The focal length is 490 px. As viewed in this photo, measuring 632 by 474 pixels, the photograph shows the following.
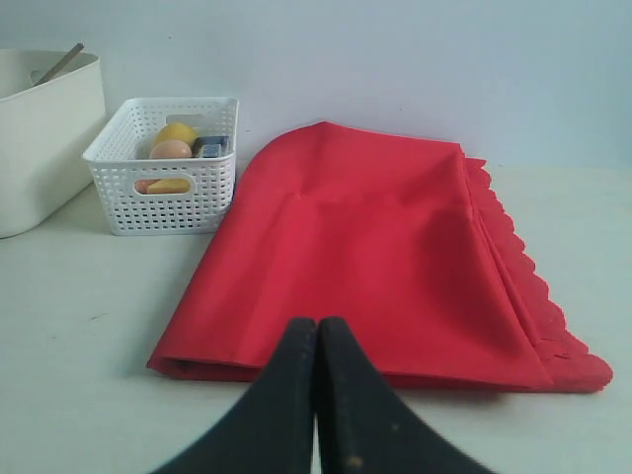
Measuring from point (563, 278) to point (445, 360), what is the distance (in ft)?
0.629

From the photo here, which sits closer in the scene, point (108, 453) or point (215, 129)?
point (108, 453)

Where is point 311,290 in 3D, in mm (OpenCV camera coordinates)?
(-2, 64, 432)

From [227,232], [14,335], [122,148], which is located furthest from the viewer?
[122,148]

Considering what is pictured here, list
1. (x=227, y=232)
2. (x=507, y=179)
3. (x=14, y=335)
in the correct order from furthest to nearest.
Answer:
(x=507, y=179), (x=227, y=232), (x=14, y=335)

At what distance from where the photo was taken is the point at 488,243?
487 mm

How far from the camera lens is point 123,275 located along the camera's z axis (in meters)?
0.460

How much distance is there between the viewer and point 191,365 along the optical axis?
354mm

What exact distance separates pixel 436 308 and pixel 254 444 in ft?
1.168

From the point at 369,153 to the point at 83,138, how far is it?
1.136 feet

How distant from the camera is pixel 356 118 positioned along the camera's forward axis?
668mm

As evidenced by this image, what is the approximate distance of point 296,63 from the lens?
633 millimetres

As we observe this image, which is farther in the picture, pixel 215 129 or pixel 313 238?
pixel 215 129

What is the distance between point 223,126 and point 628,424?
55.1 cm

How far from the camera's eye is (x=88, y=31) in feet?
2.059

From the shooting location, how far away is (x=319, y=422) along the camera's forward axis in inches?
4.08

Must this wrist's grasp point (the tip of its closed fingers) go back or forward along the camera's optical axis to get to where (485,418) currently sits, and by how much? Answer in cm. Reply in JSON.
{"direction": "forward", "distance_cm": 21.2}

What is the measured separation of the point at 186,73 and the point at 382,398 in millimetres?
636

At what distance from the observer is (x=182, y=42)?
628mm

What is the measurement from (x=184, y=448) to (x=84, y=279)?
8.45 inches

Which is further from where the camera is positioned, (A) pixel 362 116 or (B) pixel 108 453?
(A) pixel 362 116

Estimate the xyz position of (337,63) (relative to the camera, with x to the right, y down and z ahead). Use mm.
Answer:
(30, -200, 630)

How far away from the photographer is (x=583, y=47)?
0.602m

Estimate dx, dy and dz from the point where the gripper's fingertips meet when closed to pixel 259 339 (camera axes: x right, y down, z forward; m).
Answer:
(-0.043, 0.059, 0.252)

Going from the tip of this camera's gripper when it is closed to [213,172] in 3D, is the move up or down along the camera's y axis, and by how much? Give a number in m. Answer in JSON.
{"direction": "up", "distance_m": 0.080}

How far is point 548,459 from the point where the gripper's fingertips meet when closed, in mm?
263

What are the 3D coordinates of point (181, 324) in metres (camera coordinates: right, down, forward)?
(-0.099, 0.079, 0.364)
